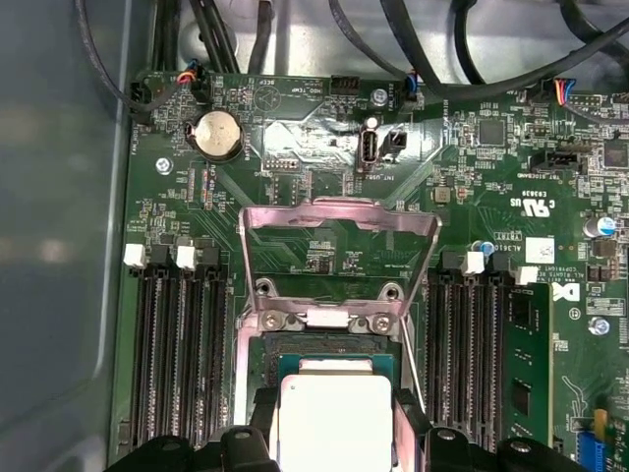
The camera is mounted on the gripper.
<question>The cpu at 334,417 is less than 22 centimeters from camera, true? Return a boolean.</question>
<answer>True</answer>
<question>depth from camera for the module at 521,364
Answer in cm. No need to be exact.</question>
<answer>The camera is 15 centimeters from the module at 521,364.</answer>
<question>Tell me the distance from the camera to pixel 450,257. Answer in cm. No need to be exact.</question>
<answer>It's 16 centimeters away.</answer>
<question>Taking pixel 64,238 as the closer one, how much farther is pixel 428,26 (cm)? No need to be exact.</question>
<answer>My estimate is 6 centimeters.</answer>
